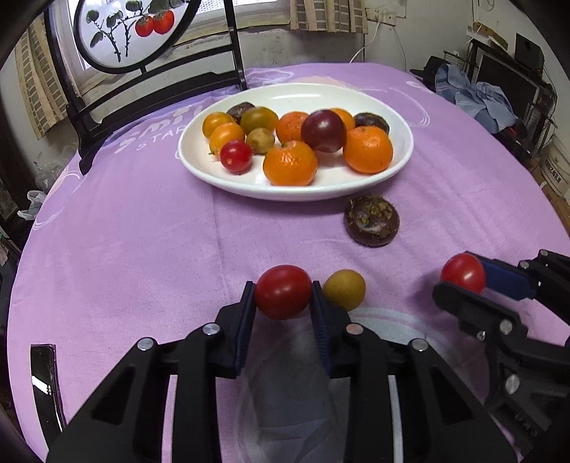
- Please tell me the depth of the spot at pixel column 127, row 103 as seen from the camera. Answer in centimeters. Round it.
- 70 cm
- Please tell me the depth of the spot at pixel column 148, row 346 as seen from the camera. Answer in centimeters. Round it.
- 6 cm
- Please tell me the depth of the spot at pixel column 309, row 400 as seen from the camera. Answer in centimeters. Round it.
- 10 cm
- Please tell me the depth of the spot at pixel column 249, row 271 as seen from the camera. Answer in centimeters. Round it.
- 15 cm
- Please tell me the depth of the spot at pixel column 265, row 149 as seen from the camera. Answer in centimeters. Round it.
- 20 cm
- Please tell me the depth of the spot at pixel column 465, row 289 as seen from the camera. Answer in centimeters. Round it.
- 8 cm
